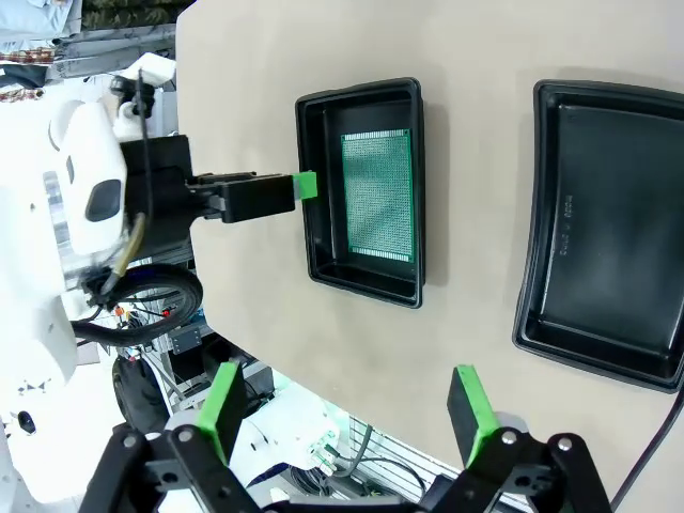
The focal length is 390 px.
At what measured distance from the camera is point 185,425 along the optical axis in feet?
0.324

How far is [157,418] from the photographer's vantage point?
5.170ft

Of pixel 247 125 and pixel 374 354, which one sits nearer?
pixel 374 354

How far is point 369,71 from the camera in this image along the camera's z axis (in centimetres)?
32.1

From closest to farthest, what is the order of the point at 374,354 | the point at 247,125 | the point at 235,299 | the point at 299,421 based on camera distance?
the point at 374,354, the point at 247,125, the point at 235,299, the point at 299,421

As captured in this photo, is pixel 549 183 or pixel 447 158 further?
pixel 447 158

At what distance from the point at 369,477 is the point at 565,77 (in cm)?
79.1

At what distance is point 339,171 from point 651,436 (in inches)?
15.20

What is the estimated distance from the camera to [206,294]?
68.6 cm

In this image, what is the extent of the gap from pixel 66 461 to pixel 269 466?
282.5cm

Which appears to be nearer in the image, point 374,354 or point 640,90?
point 640,90

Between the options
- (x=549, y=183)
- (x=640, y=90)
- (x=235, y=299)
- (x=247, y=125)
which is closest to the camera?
(x=640, y=90)

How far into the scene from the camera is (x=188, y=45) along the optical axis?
51.9cm

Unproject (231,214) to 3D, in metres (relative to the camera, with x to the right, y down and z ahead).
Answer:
(-0.078, -0.038, 0.261)

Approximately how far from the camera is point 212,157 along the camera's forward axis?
0.544m

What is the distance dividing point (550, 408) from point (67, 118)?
6.278 feet

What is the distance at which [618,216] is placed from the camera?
0.697ft

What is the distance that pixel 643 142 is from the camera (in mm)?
185

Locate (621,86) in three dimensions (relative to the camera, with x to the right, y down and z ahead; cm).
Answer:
(16.8, -10.9, 16.6)

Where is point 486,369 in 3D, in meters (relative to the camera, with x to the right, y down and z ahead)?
(0.132, 0.093, 0.323)

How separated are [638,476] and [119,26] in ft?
7.070

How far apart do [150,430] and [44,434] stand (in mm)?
1566

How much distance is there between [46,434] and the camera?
2113 mm
